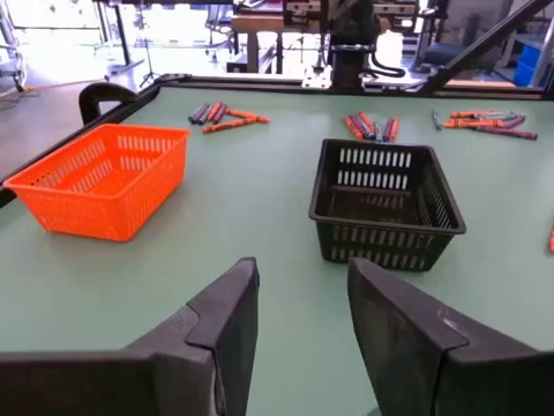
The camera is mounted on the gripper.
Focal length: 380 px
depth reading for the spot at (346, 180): 45 centimetres.
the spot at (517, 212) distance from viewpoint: 43 centimetres.
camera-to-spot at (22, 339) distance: 28 centimetres.
